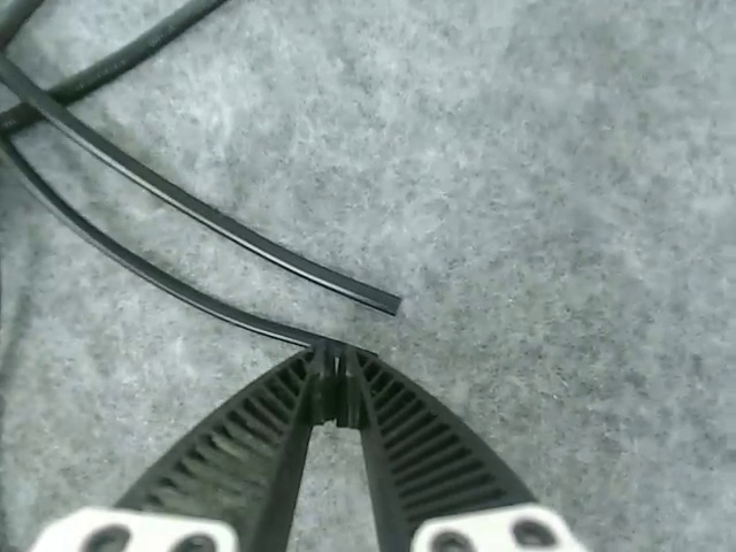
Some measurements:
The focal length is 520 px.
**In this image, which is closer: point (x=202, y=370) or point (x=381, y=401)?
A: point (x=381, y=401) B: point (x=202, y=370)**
A

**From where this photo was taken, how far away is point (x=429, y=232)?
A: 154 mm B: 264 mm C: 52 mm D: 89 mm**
A

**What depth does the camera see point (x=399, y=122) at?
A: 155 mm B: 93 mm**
A

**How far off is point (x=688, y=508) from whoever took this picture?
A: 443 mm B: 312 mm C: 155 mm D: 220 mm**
C

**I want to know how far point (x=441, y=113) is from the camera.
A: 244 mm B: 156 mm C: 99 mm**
B

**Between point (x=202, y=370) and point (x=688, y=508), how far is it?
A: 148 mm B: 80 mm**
A

